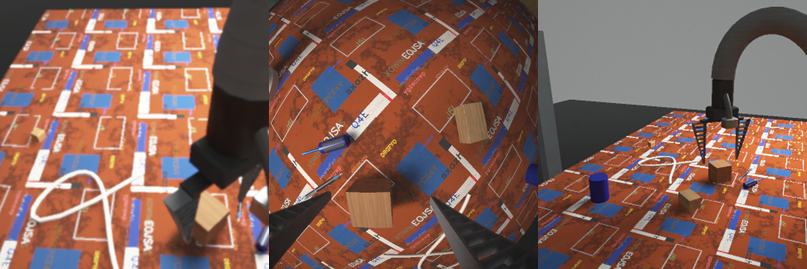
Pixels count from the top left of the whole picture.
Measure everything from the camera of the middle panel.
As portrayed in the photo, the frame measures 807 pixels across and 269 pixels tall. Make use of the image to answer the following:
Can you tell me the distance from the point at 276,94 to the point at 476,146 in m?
0.364

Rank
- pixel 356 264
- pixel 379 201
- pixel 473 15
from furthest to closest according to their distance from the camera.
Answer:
pixel 473 15
pixel 356 264
pixel 379 201

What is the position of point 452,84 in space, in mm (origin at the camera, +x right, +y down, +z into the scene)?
(76, -76, 184)

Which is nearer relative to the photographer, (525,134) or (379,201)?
(379,201)

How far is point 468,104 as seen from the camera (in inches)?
6.12

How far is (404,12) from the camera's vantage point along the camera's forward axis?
18.1cm

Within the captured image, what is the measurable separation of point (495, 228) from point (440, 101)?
0.292 meters

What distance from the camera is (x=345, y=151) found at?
17.0cm

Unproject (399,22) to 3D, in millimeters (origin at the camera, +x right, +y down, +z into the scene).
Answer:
(-3, -202, 179)

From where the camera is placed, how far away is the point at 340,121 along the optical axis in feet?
0.557

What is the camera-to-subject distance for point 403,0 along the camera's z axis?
0.182 meters

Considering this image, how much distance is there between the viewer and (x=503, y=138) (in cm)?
19.1

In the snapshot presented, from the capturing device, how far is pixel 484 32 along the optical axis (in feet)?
0.640

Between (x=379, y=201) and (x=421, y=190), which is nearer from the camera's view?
(x=379, y=201)

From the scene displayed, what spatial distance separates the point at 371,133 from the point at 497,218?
0.297 m

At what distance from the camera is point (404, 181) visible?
17.6 centimetres

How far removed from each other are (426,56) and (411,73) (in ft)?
0.131
